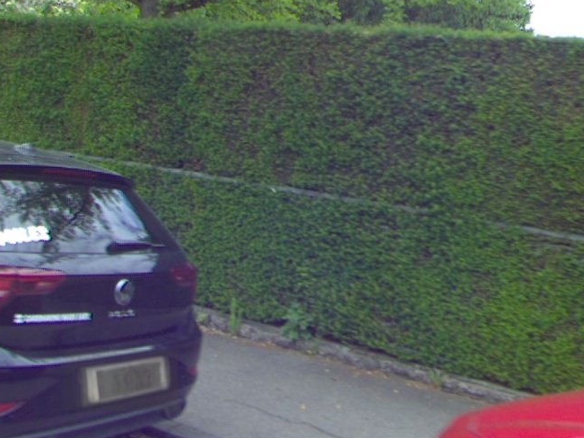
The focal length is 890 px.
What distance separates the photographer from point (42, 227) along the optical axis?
12.9 feet

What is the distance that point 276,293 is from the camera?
696 cm

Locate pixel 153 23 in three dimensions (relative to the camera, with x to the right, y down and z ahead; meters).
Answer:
(-1.19, -1.63, 7.65)

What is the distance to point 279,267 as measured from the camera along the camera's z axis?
690 cm

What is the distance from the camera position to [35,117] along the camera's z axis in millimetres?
8493

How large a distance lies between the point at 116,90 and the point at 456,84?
10.6 feet

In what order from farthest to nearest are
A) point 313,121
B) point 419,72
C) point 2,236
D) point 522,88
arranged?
point 313,121 > point 419,72 > point 522,88 > point 2,236

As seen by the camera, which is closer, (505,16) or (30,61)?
(30,61)

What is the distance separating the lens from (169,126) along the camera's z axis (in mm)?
7509

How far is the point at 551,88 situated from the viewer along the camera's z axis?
5646 mm

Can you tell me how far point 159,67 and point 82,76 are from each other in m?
0.94

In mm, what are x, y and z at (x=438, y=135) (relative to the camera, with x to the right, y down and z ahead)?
(1018, -563, 6087)

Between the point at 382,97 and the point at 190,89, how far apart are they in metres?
1.78

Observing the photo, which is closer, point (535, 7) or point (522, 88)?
point (522, 88)

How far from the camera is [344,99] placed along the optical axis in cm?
653

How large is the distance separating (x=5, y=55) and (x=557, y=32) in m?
5.46

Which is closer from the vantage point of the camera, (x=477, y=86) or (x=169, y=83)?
(x=477, y=86)

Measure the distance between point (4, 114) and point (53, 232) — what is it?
5350mm

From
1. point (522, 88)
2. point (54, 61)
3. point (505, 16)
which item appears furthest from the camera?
point (505, 16)

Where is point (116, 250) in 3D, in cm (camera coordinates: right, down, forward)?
(-75, 13, 386)

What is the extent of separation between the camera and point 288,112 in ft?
22.3

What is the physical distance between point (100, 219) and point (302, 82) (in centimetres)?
242

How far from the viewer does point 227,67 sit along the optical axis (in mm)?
7129
